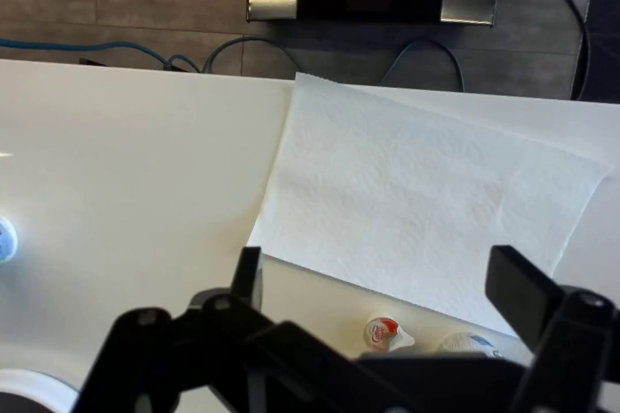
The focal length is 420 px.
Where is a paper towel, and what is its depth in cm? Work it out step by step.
Location: (405, 187)
Edges: (276, 159), (563, 250)
Apparent span = √((563 - 276)² + (250 - 159)²) = 301 px
Actual span ≈ 27.8 cm
Depth = focal length · actual span / apparent span = 420 · 27.8 / 301 = 38.8 cm
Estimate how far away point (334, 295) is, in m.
0.42
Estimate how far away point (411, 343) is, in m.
0.40
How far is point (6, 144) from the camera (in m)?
0.44
